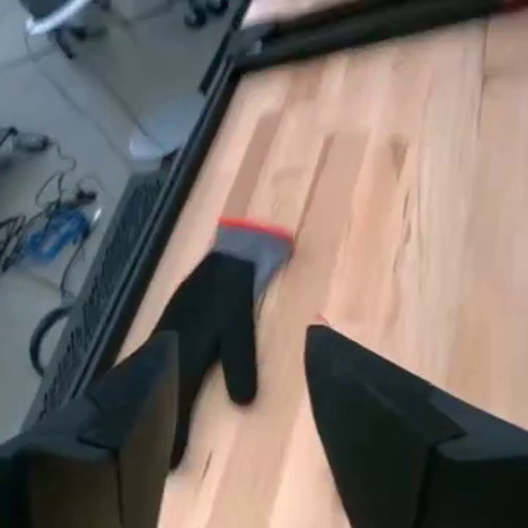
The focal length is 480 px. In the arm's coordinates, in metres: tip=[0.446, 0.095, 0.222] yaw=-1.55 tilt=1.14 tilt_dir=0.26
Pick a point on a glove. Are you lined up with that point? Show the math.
Glove: at (222, 317)
Where the gripper would land if lowered vertically: below the picture
Offset right in the picture ≈ -0.094 m
Offset up in the picture ≈ 0.166 m
Picture right, in the arm's axes = (cos(yaw), sin(yaw)) = (cos(-1.55), sin(-1.55)) = (0.021, -1.000)
Picture up, in the arm's axes = (-sin(yaw), cos(yaw)) = (1.000, 0.021)
Move = offset right × picture right + offset up × picture up = -0.094 × (0.021, -1.000) + 0.166 × (1.000, 0.021) = (0.164, 0.097) m
Goal = tip + move = (0.446, 0.095) + (0.164, 0.097) = (0.610, 0.192) m
Distance to move = √(0.164² + 0.097²) = 0.191 m
Lined up (within 0.02 m)? 0.191 ≥ 0.02, so no
